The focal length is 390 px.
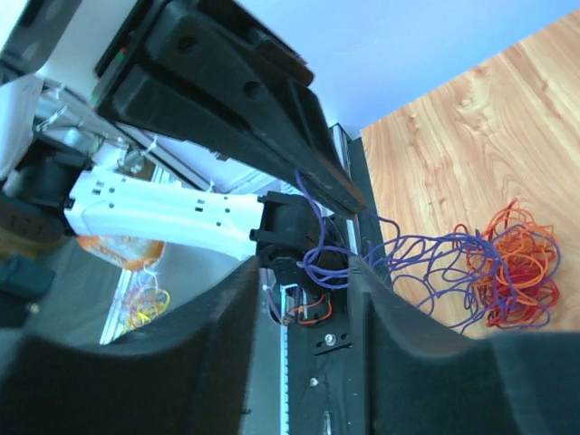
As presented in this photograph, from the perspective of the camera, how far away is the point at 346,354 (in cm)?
44.6

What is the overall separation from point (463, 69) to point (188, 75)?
59.0cm

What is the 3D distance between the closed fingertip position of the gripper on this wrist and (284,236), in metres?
0.261

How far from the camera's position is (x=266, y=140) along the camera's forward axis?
0.184 m

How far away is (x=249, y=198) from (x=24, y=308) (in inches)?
152.60

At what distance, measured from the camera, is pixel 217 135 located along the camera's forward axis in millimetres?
180

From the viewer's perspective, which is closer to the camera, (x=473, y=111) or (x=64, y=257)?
(x=473, y=111)

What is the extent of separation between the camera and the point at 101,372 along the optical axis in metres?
0.045

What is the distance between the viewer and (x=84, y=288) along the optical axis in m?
3.016

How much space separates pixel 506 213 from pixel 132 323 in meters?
0.641

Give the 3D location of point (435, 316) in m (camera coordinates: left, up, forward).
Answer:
(-0.157, -0.107, 0.407)

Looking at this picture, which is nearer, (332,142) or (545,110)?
(332,142)

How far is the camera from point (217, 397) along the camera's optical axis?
8.2cm

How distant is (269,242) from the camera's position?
40.5cm

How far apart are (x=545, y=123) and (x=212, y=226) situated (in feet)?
1.332

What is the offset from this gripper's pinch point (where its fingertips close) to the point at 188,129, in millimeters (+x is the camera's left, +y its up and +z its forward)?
(51, 58, 27)

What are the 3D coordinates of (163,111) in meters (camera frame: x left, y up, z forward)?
(0.053, 0.045, 0.168)

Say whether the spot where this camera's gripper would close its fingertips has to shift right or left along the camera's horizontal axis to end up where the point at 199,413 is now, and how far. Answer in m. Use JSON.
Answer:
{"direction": "left", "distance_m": 0.022}

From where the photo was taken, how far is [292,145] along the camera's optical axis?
7.26 inches

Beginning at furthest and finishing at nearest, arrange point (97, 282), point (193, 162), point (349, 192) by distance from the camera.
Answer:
point (97, 282), point (193, 162), point (349, 192)

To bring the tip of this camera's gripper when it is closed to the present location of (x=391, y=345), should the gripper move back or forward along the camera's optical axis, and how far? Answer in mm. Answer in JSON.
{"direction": "back", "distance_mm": 84}

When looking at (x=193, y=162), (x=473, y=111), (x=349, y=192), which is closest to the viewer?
(x=349, y=192)

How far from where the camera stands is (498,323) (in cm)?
35.7

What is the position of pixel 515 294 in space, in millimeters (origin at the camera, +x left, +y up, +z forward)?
(-211, -73, 347)

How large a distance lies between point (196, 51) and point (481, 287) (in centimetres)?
35.7

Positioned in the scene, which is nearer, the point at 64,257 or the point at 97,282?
the point at 97,282

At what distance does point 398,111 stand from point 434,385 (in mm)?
630
